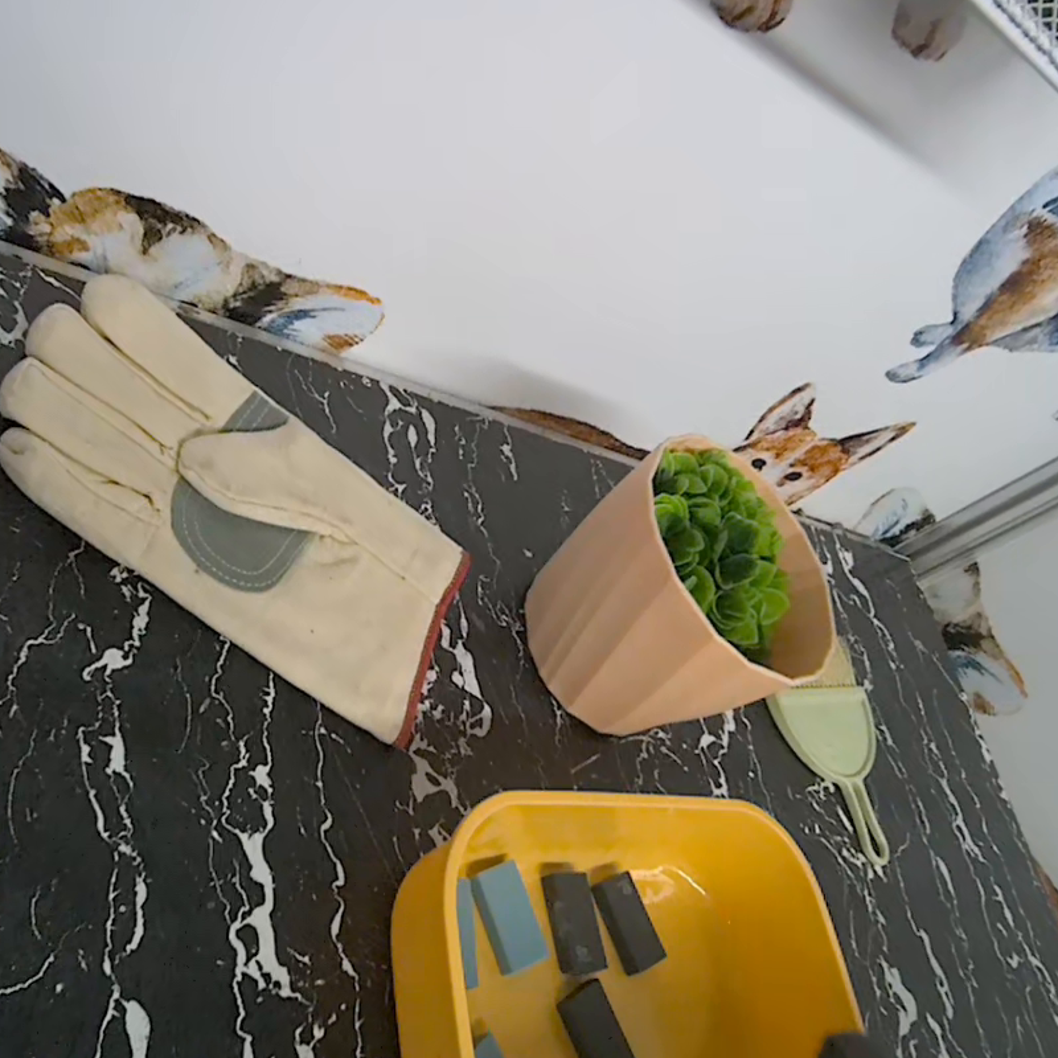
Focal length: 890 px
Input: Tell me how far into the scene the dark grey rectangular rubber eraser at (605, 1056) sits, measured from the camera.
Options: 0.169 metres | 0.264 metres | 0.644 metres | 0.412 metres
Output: 0.412 metres
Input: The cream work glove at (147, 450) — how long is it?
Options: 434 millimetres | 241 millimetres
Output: 241 millimetres
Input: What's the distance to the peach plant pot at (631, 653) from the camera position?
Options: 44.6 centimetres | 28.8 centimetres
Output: 44.6 centimetres
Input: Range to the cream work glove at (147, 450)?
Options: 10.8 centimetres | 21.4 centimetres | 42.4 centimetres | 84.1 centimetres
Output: 42.4 centimetres
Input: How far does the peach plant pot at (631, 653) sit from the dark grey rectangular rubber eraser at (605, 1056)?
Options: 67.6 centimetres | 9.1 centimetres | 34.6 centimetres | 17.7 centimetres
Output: 17.7 centimetres
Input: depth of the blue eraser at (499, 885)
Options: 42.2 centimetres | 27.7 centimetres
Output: 42.2 centimetres
